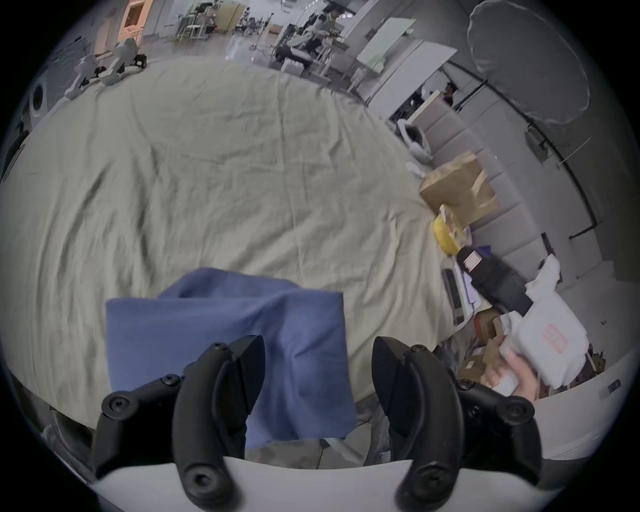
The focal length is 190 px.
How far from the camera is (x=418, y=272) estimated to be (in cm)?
37.8

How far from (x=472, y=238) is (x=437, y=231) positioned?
38.5 cm

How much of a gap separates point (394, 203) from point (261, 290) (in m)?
0.391

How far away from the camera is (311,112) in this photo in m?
0.447

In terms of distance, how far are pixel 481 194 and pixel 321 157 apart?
479 millimetres

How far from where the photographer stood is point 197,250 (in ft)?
0.590

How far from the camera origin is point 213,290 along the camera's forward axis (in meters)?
0.175

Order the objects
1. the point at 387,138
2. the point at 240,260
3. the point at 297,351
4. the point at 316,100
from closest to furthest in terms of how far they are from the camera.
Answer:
the point at 297,351, the point at 240,260, the point at 316,100, the point at 387,138

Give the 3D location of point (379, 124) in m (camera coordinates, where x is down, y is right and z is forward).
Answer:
(-0.644, 0.290, 0.741)

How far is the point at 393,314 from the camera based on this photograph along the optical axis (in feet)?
0.953

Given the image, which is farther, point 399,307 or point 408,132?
point 408,132

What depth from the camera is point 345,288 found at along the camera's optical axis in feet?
0.853

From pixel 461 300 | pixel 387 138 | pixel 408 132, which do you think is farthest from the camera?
pixel 408 132

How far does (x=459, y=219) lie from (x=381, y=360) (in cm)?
69.0

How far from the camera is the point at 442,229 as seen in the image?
1.621ft

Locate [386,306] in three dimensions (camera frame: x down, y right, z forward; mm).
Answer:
(81, 107, 289)

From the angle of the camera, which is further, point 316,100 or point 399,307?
point 316,100

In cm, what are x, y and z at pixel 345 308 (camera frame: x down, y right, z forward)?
(6.9, 3.4, 24.8)

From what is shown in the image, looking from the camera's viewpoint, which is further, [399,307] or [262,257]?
[399,307]

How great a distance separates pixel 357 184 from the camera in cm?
38.6

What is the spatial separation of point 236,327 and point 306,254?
0.130 metres

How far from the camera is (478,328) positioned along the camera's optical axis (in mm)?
1505

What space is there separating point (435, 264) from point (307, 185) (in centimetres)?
37.9
